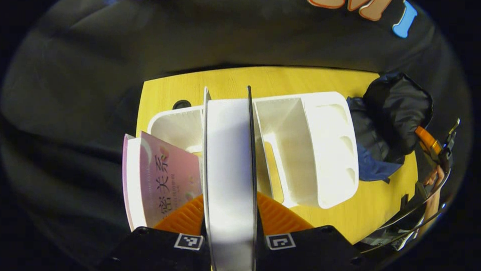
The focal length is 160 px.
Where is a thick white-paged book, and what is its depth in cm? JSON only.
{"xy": [229, 181], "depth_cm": 10.5}
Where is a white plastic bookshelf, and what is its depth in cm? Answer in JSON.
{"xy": [313, 146], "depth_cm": 23.2}
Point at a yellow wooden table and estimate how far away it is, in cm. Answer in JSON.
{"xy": [233, 80], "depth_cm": 47.1}
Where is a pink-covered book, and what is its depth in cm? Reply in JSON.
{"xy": [160, 181], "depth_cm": 16.4}
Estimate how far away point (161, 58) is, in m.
0.369
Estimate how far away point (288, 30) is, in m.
0.306
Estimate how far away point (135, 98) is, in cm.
46.1
